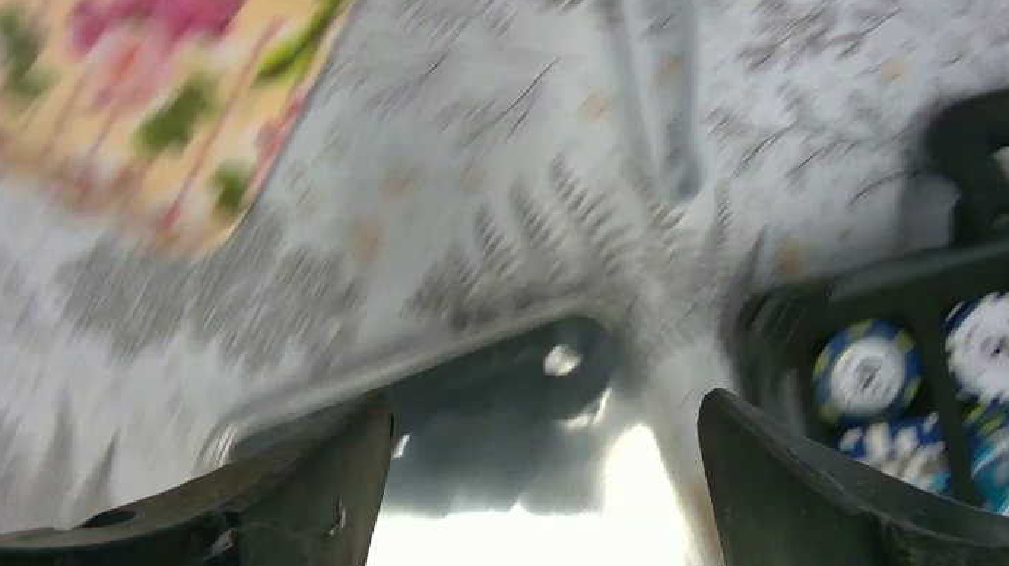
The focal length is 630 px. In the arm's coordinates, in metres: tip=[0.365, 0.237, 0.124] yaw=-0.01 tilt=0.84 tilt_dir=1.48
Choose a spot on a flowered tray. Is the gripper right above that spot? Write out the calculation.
Flowered tray: at (117, 79)
Going straight down, the gripper lands at: (521, 359)
Gap right in the picture ≈ -0.158 m
Gap up in the picture ≈ 0.112 m
Picture right, in the arm's axes = (cos(yaw), sin(yaw)) = (cos(-0.01), sin(-0.01)) = (1.000, -0.010)
Picture up, in the arm's axes = (-sin(yaw), cos(yaw)) = (0.010, 1.000)
Move = gap right * picture right + gap up * picture up = -0.158 * (1.000, -0.010) + 0.112 * (0.010, 1.000) = (-0.157, 0.114) m
New position = tip + move = (0.365, 0.237) + (-0.157, 0.114) = (0.208, 0.351) m
Distance to move = sqrt((-0.157)^2 + 0.114^2) = 0.194 m
Lined up (within 0.02 m)? 0.194 >= 0.02, so no
